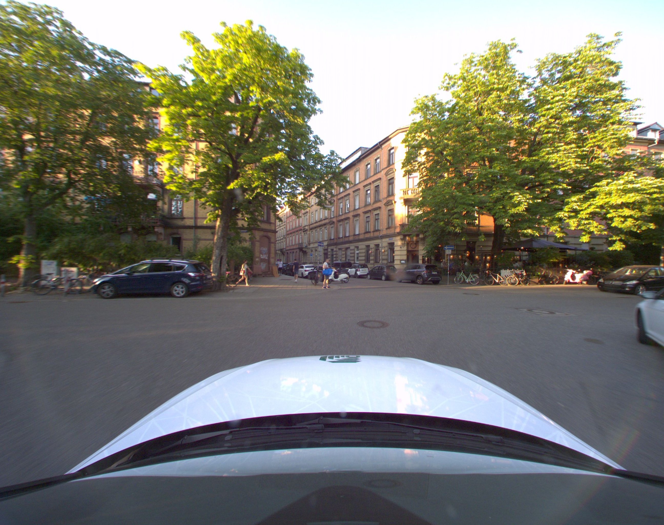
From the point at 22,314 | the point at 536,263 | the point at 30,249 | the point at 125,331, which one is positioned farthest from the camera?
the point at 536,263

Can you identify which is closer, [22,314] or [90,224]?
[22,314]

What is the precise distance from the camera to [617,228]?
49.3 feet

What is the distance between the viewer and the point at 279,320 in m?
6.63

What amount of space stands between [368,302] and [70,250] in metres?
17.9

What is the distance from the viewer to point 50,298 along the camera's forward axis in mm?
10665

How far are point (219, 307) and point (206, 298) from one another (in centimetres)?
301

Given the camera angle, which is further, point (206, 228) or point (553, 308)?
point (206, 228)

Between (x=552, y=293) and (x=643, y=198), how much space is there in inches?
286

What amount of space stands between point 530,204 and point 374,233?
1773 centimetres

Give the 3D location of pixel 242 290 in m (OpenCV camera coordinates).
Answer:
(-5.17, 1.56, 13.61)

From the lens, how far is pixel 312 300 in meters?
10.2

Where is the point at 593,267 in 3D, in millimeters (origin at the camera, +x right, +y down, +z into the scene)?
(20170, 493, 19522)

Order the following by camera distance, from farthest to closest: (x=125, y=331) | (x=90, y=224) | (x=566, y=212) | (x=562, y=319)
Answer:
(x=90, y=224), (x=566, y=212), (x=562, y=319), (x=125, y=331)

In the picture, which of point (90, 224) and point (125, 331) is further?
point (90, 224)

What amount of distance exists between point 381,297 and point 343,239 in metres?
27.3

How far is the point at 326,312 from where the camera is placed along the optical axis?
736 cm

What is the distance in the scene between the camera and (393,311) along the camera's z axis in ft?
24.7

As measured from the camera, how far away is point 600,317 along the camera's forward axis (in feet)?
23.8

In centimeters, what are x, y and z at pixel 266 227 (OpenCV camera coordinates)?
(-688, -321, 2432)

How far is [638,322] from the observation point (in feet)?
15.6

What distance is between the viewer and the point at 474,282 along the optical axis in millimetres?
18526

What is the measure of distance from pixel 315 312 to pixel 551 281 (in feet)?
65.3
